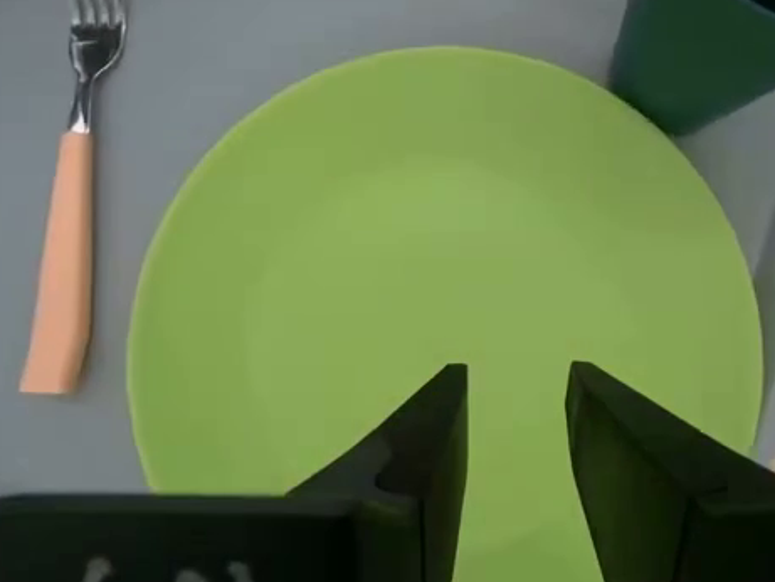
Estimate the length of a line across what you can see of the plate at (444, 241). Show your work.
Actual size ≈ 24.0 cm
Opposite edges: (167, 214), (758, 415)
Size in the image = √((758 - 167)² + (415 - 214)²) = 624 px
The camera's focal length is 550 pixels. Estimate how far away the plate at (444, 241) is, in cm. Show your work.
Depth = focal length · actual size / size in the image = 550 · 24.0 / 624 = 21.2 cm
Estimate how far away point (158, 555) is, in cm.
3.5
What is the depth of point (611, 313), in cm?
22.1
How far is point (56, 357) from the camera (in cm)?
21.6
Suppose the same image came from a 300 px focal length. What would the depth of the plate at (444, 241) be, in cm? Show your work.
Depth = focal length · actual size / size in the image = 300 · 24.0 / 624 = 11.5 cm
